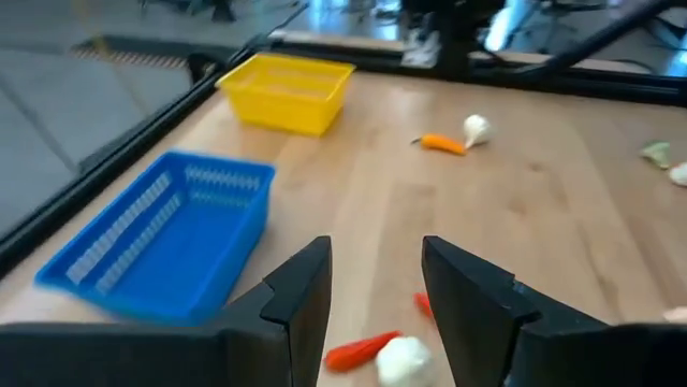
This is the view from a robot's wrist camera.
To point right at the garlic bulb at 404,358, I need to shift 2.6 centimetres to the right and 11.4 centimetres down.
The arm's lateral step to align the jaws with the orange carrot at 433,141 is 9.6 centimetres to the right.
